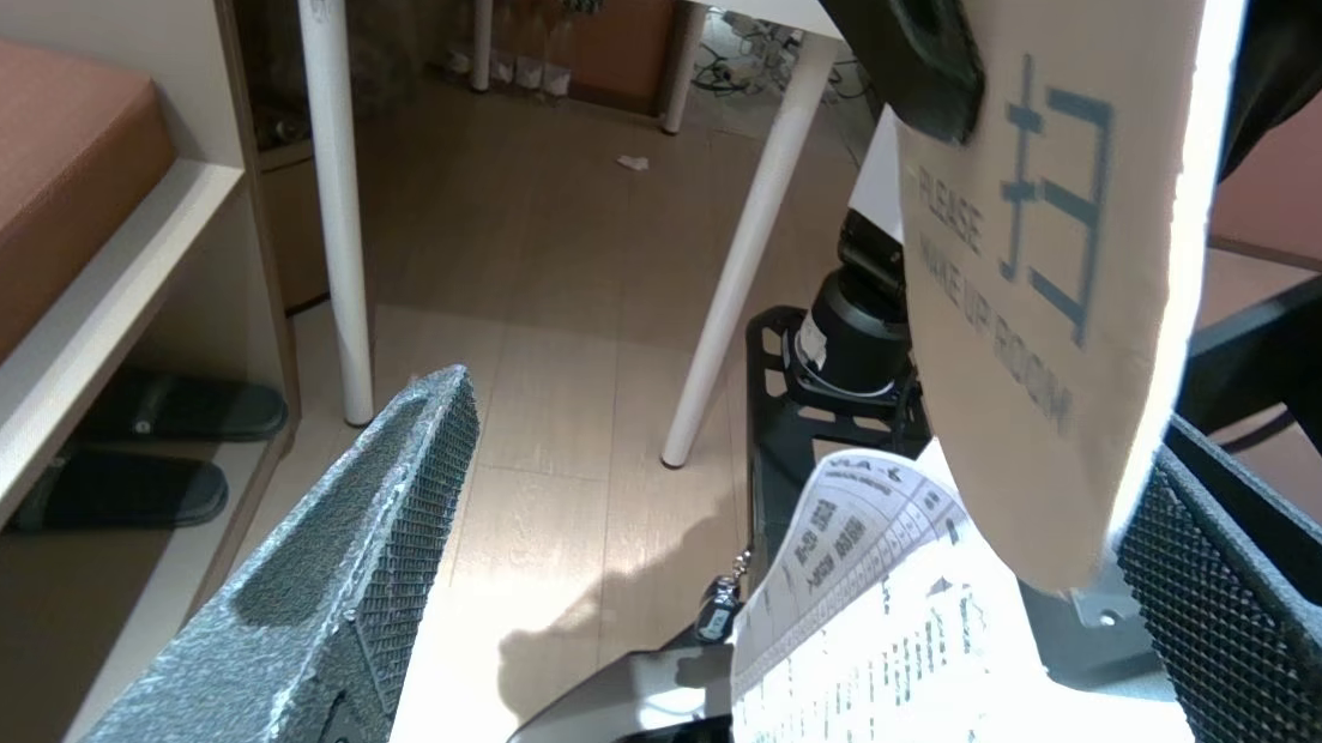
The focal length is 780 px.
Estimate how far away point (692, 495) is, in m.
1.198
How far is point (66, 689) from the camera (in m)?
0.742
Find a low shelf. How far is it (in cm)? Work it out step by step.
Location: (80, 334)
Opposite edges: (21, 343), (95, 396)
Size in the image = √((95 − 21)² + (396 − 343)²) = 91 px
Actual size ≈ 6.8 cm
Distance from the camera = focal length × actual size ÷ size in the image = 780 × 6.8 ÷ 91 = 58.3 cm
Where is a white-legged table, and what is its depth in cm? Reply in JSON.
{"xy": [764, 200], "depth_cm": 88.3}
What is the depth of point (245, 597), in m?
0.077
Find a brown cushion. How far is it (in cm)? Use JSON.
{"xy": [32, 177], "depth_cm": 57.8}
